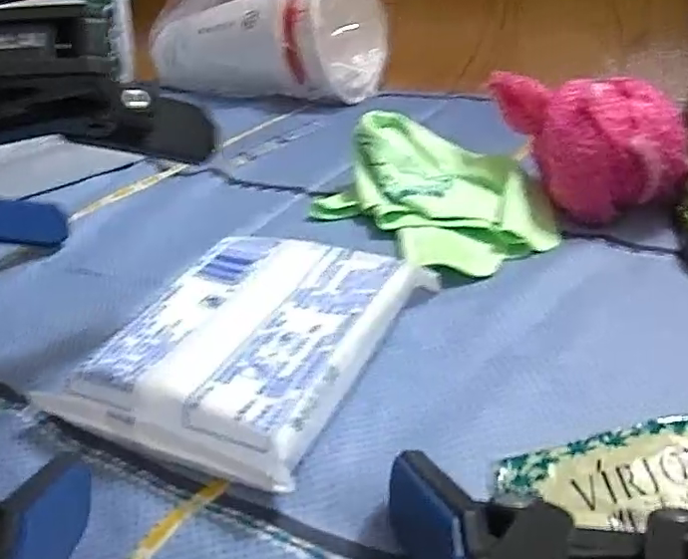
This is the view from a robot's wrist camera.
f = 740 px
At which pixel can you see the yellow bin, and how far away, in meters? Can't see any yellow bin.
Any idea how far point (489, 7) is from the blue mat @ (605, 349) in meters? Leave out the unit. 0.340
